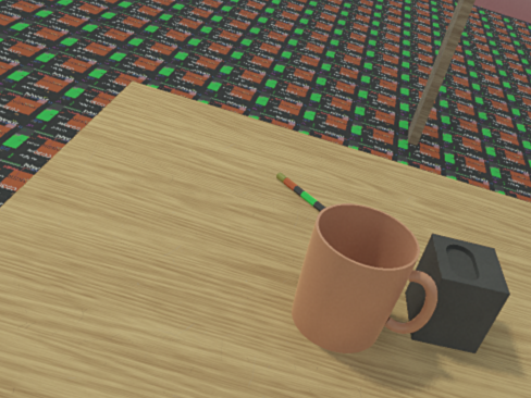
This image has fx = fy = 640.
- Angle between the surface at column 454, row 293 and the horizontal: 90°
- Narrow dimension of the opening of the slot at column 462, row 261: 1.1 inches
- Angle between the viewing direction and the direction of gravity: 58°
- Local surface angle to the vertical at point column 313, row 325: 3°
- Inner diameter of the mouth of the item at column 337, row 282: 3.5 inches
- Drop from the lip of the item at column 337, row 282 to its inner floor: 3.8 inches
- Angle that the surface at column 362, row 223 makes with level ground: 89°
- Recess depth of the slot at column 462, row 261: 0.2 inches
